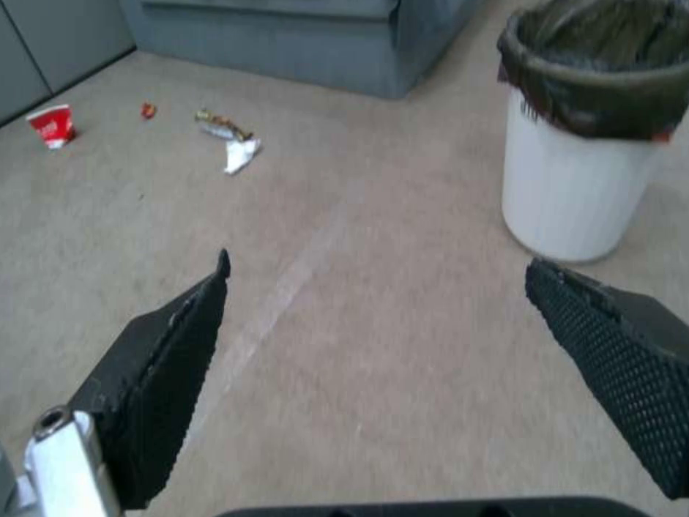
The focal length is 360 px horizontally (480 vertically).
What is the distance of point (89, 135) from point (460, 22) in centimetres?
132.2

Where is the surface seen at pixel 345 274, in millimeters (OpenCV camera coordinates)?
(2, 23, 660)

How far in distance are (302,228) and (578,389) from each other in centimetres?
52.6

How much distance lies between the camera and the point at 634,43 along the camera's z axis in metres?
0.57

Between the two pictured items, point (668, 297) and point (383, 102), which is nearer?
point (668, 297)

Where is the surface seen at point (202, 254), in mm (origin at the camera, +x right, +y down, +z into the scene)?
(-299, -6, 754)

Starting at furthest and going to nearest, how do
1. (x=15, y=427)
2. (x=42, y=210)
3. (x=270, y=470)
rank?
(x=42, y=210) > (x=15, y=427) > (x=270, y=470)

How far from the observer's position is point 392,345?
0.55 metres

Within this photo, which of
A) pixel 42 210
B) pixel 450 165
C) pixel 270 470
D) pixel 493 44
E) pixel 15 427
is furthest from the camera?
pixel 493 44

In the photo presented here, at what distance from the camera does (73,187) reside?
3.335ft

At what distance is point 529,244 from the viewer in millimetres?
624

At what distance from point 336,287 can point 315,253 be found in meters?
0.09

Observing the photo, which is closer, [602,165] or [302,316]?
[602,165]

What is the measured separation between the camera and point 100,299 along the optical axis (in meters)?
0.72

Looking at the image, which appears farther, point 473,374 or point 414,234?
point 414,234

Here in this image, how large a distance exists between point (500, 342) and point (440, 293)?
0.11 metres

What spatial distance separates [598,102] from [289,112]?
0.84m

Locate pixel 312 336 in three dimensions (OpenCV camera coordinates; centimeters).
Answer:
(-5.2, 9.6, 58.5)

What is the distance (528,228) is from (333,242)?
0.36 metres

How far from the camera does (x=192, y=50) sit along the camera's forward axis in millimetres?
1498

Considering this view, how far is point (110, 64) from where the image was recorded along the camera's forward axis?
5.496ft

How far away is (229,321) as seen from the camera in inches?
24.67

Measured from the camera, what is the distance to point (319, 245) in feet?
2.35
